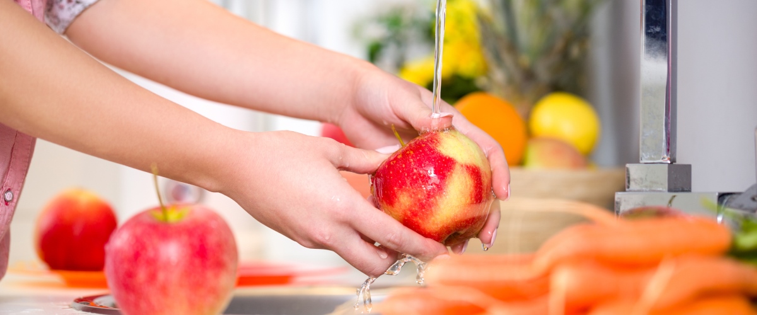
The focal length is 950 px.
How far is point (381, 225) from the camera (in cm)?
60.5
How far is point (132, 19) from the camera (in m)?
0.772
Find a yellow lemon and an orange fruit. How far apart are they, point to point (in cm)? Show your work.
Yellow lemon: at (565, 120), depth ≈ 96.8 cm
Orange fruit: at (496, 122), depth ≈ 92.0 cm
Difference across the image ≈ 7.6 cm
Depth difference = 96.8 − 92.0 = 4.8 cm
Total distance = √(difference across the image² + depth difference²) = √(7.6² + 4.8²) = 9.0 cm
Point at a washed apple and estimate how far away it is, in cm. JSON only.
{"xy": [436, 186], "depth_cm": 60.4}
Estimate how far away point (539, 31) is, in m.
1.034
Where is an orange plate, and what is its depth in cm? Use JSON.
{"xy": [242, 280], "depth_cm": 85.3}
